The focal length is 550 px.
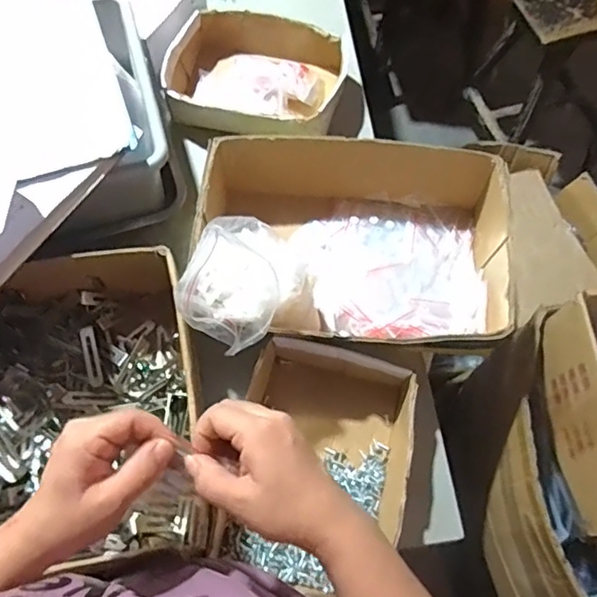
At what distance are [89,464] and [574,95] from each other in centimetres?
165.4

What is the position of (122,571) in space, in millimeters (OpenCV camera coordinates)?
(-148, 230, 463)

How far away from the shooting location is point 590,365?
0.560 m

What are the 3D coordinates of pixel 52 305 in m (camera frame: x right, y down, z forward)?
(-0.285, 0.008, 0.638)

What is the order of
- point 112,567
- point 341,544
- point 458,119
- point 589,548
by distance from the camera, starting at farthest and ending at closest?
point 458,119 → point 589,548 → point 112,567 → point 341,544

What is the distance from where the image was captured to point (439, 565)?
0.848m

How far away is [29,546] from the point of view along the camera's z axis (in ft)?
1.155

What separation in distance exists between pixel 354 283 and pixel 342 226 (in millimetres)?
79

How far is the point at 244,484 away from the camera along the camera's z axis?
1.199ft

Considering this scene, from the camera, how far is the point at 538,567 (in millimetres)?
580

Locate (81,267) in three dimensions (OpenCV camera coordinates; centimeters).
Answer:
(-25.0, -3.6, 63.6)

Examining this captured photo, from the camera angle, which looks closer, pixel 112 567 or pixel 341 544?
pixel 341 544

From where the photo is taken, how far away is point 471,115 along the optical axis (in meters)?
1.674

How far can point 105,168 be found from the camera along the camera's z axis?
55.8cm

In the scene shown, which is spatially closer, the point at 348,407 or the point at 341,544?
the point at 341,544

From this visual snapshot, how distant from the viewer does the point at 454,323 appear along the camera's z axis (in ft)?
2.078

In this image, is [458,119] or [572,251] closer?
[572,251]

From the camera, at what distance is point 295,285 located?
57.5 centimetres

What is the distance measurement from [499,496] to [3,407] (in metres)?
0.558

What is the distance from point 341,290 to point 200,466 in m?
0.348

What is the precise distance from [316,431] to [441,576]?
0.404 m

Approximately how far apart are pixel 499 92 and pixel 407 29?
14.75 inches

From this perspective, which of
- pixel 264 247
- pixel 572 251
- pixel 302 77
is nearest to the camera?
pixel 264 247
